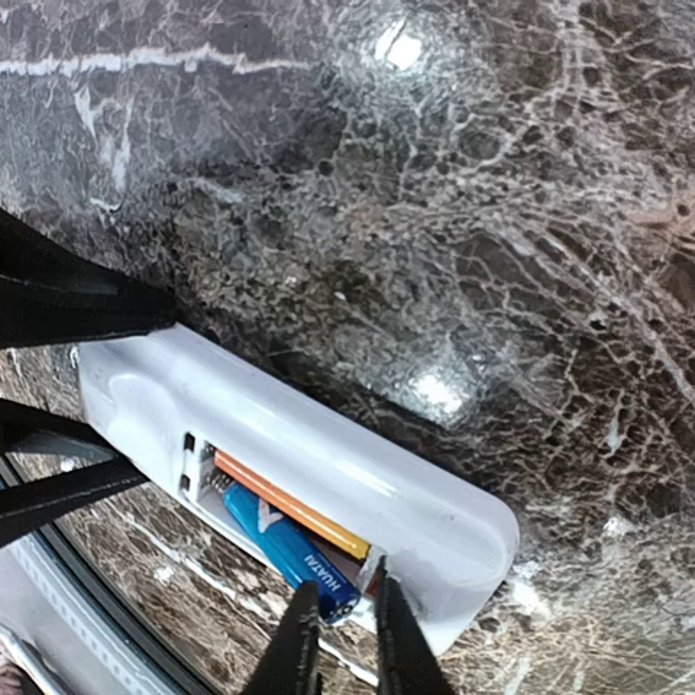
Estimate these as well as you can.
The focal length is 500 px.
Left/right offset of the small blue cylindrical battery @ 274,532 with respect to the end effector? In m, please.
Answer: 0.017 meters left
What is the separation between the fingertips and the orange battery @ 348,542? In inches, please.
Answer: ~0.5 inches
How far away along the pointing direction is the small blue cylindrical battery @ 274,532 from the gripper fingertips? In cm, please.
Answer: ~1.7 centimeters
